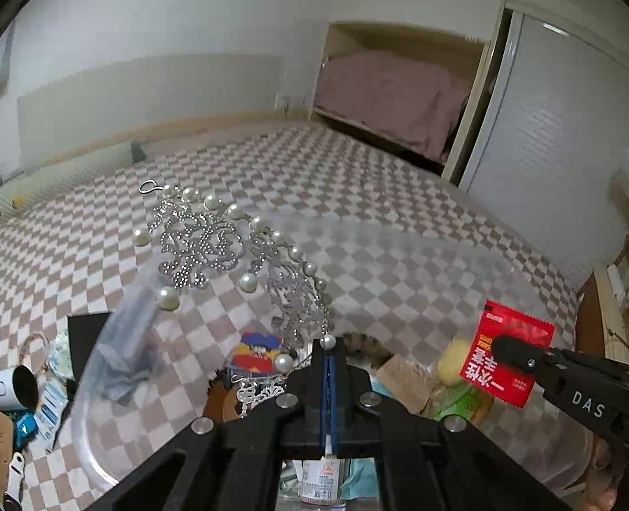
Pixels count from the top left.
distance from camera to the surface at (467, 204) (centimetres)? Around 82 centimetres.
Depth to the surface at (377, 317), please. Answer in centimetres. It's 44 centimetres away.
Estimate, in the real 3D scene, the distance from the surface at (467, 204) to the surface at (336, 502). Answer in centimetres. My estimate is 92 centimetres.
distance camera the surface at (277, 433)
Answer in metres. It's roughly 0.06 metres from the lens.
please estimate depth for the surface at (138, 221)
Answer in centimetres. 55 centimetres, roughly.
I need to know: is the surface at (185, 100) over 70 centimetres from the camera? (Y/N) Y
